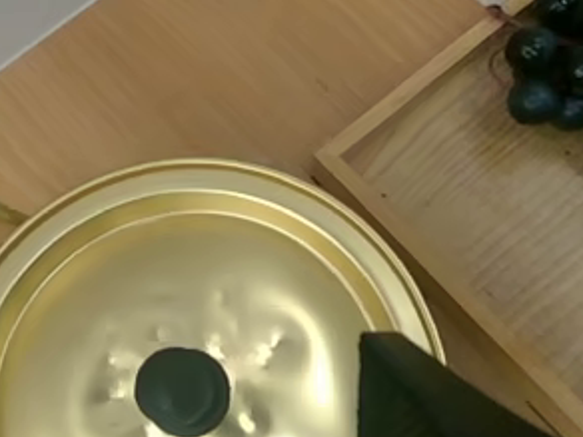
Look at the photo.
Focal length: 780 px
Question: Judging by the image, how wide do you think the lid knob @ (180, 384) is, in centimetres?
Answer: 3.0

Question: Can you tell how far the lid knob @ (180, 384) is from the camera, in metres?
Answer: 0.230

